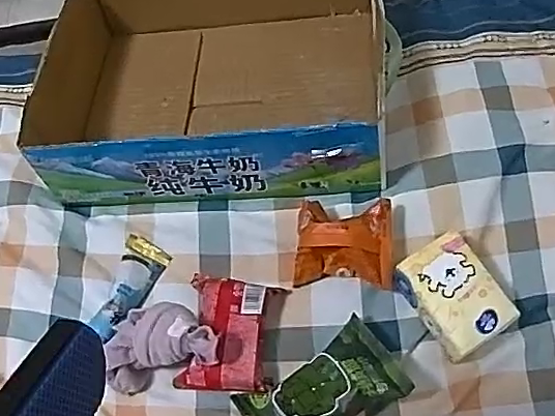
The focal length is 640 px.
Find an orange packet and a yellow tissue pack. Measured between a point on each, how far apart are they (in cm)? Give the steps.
Orange packet: pixel (342, 242), depth ≈ 54.4 cm
Yellow tissue pack: pixel (459, 294), depth ≈ 51.5 cm
Gap in the image plane ≈ 10.5 cm
Depth gap = 54.4 - 51.5 = 2.9 cm
Distance = √(gap in the image plane² + depth gap²) = √(10.5² + 2.9²) = 10.9 cm
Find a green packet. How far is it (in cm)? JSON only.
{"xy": [324, 394], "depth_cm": 47.5}
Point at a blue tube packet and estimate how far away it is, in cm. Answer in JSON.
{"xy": [133, 278], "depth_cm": 55.7}
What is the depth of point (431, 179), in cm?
60.4
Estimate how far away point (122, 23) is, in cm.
73.8
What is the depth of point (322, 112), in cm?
67.2
